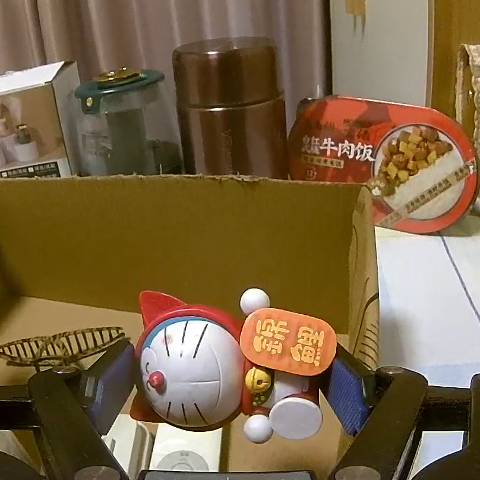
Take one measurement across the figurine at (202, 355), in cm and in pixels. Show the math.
Real size: about 5.4 cm
Edges: (136, 343), (315, 376)
Size in the image = sqrt((315 - 136)^2 + (376 - 343)^2) = 182 px
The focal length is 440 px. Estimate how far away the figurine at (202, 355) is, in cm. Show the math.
Distance from the camera = focal length * real size / size in the image = 440 * 5.4 / 182 = 13.1 cm
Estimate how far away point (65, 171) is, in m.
0.468
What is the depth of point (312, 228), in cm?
28.3
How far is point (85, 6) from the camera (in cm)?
116.1
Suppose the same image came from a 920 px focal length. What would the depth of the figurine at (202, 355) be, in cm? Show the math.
Distance from the camera = focal length * real size / size in the image = 920 * 5.4 / 182 = 27.3 cm
